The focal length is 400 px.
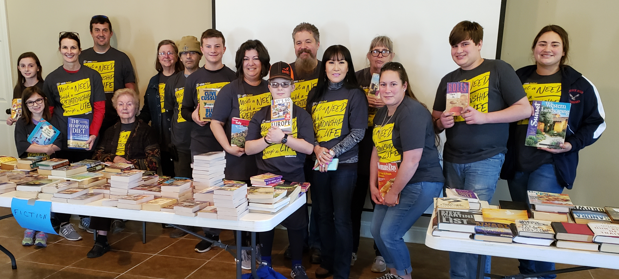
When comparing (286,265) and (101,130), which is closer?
(286,265)

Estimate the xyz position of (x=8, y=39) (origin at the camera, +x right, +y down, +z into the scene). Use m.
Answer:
(-3.40, -1.13, 4.48)

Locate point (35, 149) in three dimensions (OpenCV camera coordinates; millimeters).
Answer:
(-2267, 86, 3281)

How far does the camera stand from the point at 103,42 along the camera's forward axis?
12.8 feet

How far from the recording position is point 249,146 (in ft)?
8.00

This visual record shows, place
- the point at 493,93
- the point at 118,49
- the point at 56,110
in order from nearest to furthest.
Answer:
1. the point at 493,93
2. the point at 56,110
3. the point at 118,49

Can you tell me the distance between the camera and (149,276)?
2811 mm

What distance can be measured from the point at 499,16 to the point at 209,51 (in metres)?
2.22

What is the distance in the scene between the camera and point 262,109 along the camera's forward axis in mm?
2533

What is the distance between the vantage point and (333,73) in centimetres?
254

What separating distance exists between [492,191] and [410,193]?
48cm

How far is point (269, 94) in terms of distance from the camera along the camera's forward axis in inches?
108

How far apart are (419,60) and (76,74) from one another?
2.97 metres

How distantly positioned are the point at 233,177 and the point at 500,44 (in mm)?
2268

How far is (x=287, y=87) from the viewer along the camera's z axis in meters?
2.41

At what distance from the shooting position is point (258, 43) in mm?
2654

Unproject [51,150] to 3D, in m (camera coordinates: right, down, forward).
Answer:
(-2.16, 0.10, 3.32)

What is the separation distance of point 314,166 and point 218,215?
94 centimetres

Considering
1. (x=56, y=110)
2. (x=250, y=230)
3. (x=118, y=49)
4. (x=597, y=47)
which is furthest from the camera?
(x=118, y=49)

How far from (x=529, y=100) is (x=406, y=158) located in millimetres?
900

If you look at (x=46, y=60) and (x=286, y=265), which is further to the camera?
(x=46, y=60)

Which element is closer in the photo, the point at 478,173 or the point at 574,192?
the point at 478,173

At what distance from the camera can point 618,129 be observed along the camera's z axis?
302cm
